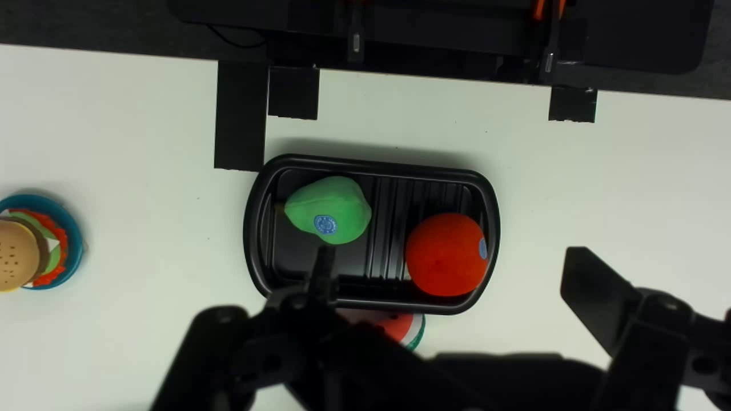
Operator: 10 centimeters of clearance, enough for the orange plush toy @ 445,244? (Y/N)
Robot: Y.
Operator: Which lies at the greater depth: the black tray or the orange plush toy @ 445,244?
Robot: black tray
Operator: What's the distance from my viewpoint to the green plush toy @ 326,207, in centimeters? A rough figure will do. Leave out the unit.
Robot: 38
